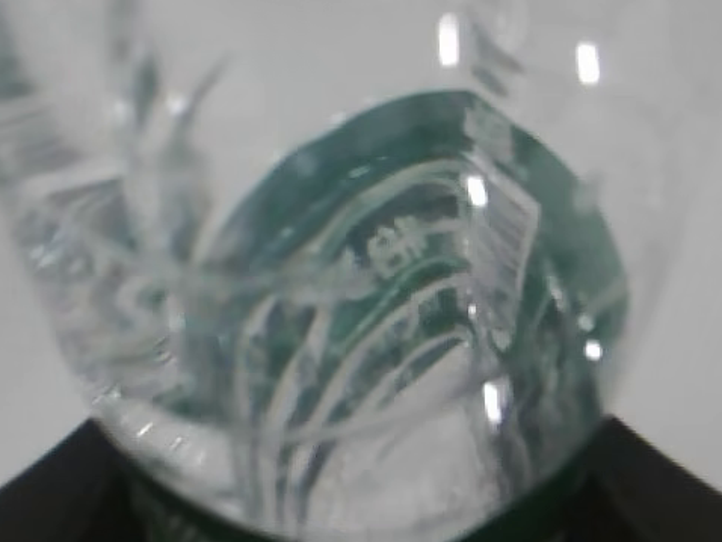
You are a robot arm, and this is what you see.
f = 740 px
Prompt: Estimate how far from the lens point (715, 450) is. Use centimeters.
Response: 29.3

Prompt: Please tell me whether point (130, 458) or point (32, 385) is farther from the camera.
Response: point (32, 385)

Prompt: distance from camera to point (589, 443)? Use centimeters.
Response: 9.2

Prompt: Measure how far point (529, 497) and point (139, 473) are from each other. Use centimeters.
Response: 5.2

